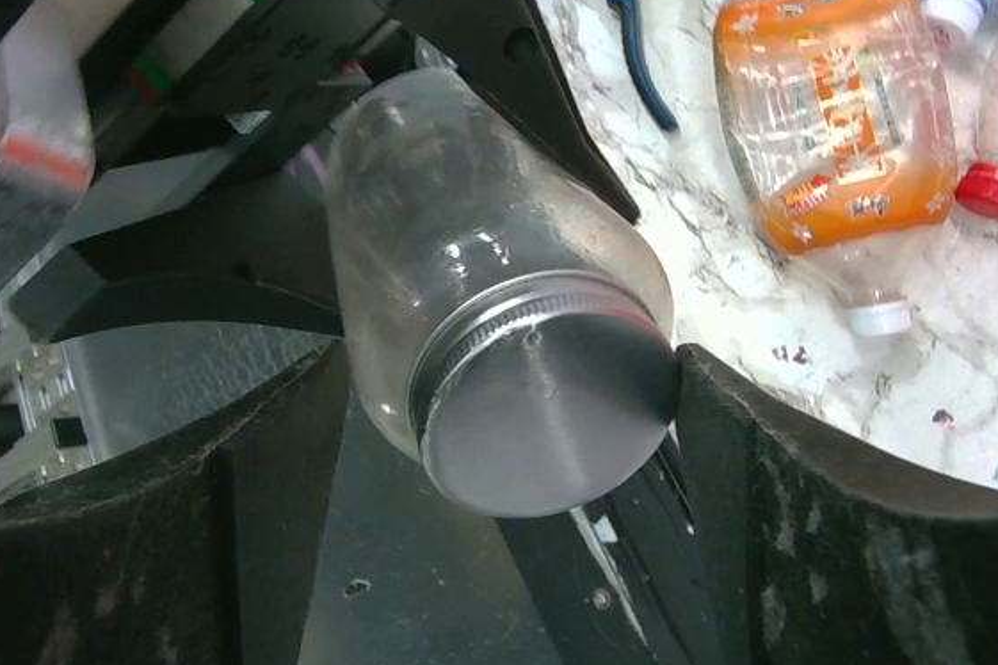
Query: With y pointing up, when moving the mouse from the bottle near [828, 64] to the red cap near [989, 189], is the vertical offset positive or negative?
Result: negative
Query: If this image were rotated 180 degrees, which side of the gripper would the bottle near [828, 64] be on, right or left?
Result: left
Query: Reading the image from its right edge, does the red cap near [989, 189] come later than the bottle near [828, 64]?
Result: no
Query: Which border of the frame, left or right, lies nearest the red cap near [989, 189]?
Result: right
